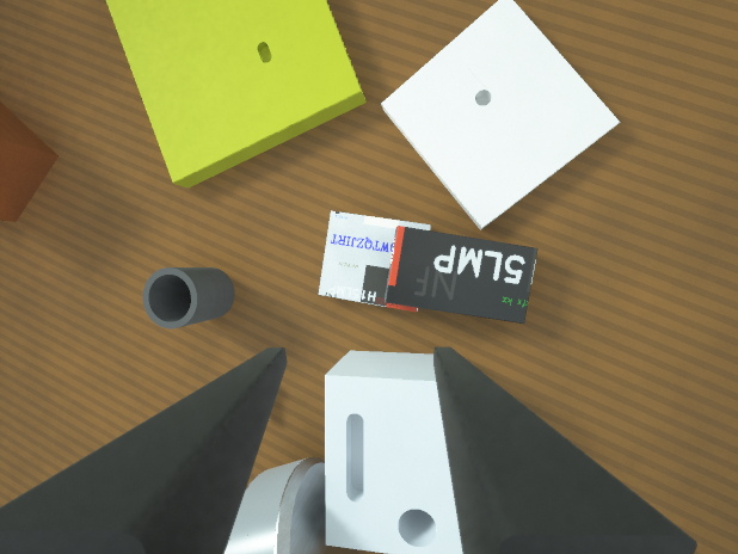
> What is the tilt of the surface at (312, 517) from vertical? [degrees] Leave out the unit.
0
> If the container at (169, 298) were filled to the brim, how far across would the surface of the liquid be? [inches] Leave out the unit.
1.1
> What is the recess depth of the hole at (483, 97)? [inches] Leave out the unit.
0.3
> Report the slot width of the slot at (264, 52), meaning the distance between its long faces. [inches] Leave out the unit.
0.3
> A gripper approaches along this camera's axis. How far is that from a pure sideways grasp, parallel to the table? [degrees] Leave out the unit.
79
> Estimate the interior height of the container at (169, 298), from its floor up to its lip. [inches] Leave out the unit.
1.3
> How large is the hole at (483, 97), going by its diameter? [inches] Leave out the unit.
0.4
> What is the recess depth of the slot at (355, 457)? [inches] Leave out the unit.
0.3
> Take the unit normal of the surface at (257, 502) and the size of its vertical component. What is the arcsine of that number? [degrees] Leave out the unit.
22
